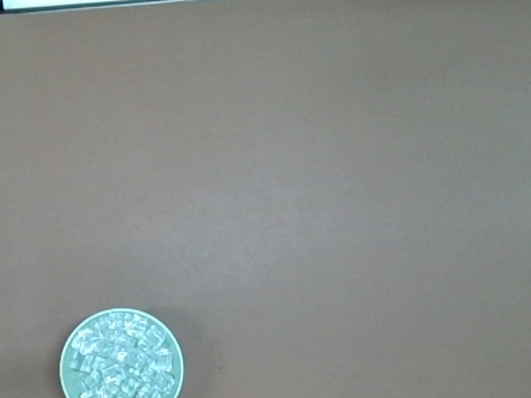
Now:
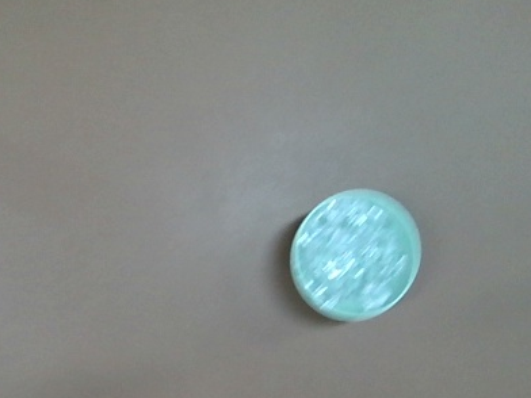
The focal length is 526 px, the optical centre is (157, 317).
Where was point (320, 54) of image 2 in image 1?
[141, 165]
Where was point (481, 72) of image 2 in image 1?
[291, 214]
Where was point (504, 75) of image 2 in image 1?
[312, 221]
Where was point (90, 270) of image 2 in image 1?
out of view
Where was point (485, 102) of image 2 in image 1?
[290, 243]
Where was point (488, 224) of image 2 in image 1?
[273, 359]
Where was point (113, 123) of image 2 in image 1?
out of view
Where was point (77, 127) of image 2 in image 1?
out of view
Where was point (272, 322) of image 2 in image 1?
out of view
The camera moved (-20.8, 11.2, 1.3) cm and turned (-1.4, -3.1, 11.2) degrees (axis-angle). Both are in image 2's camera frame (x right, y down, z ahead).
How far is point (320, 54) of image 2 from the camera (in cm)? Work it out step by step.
In image 1: (141, 165)
Lens distortion: small
Without the rotation = (141, 165) rotated by (1.4, 3.1, -11.2) degrees = (139, 155)
Disparity in x = 139 - 320 = -181 px
Pixels from centre = 139 - 157 = -18 px
Depth = (focal length · move right - pixels from centre · move ahead) / disparity = (526 · (-20.8) - (-18) · 1.3) / (-181) = (-10940.8 - (-23.4)) / (-181) = -10917.4 / (-181) = 60.3 cm
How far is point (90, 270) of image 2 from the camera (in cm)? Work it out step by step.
In image 1: out of view, so can't triangulate
Depth ≈ 61.5 cm
